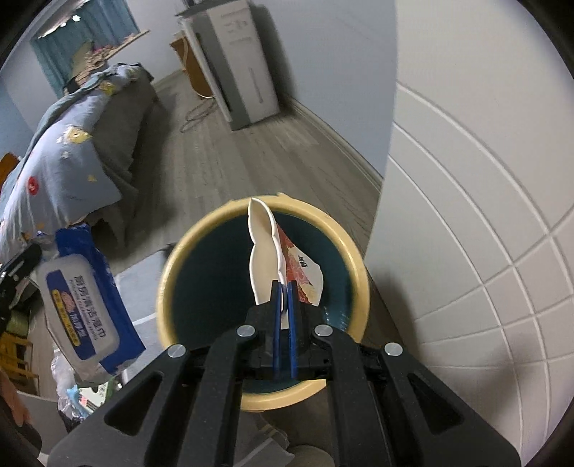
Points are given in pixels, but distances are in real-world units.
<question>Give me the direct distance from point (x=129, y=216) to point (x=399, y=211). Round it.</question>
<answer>92cm</answer>
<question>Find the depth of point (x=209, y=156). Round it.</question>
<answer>83cm</answer>
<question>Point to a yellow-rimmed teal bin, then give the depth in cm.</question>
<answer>(x=172, y=266), 27cm</answer>
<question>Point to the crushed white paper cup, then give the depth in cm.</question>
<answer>(x=267, y=252), 14cm</answer>
